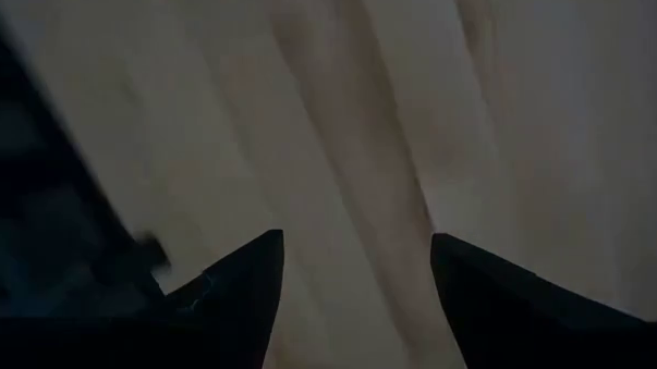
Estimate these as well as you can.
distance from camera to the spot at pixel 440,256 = 98 millimeters
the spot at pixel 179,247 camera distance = 239 millimeters
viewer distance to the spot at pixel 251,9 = 189 millimeters
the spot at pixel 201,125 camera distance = 212 millimeters
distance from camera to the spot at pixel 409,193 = 207 millimeters
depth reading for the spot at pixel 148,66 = 206 millimeters
